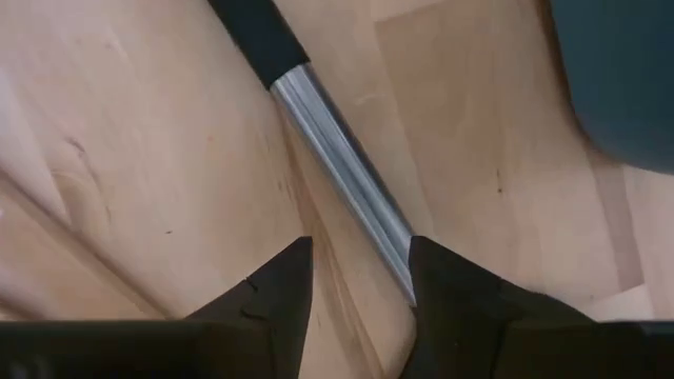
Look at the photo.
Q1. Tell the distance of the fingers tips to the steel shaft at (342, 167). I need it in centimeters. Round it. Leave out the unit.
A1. 4

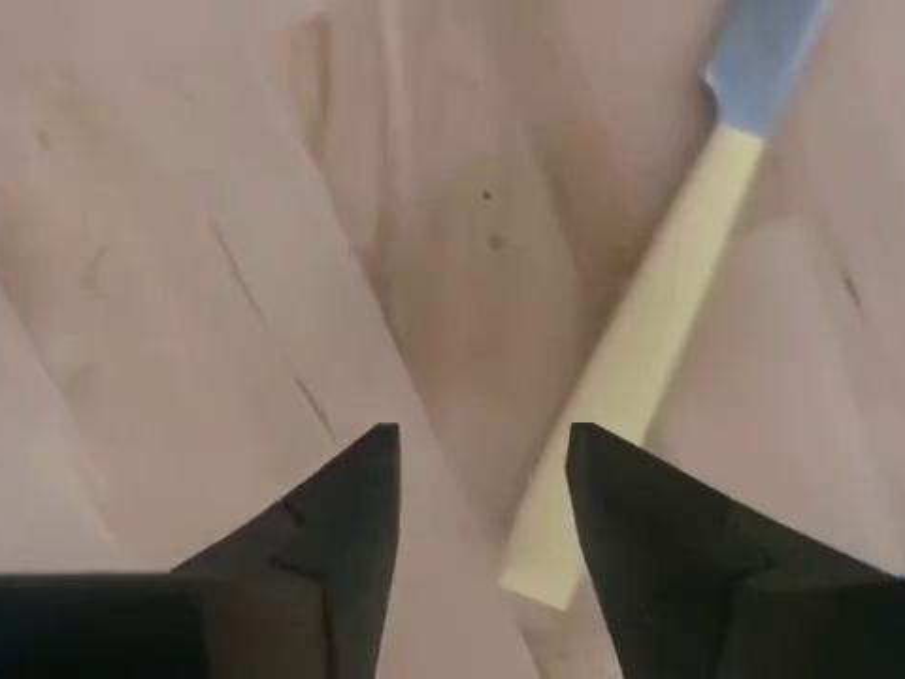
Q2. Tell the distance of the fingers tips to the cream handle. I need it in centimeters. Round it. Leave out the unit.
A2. 5

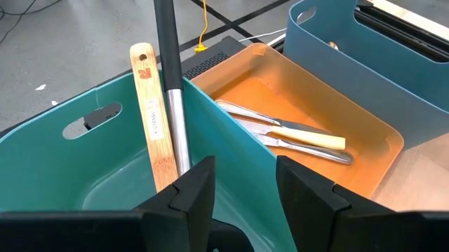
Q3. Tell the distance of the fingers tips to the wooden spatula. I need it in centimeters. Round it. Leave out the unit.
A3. 13

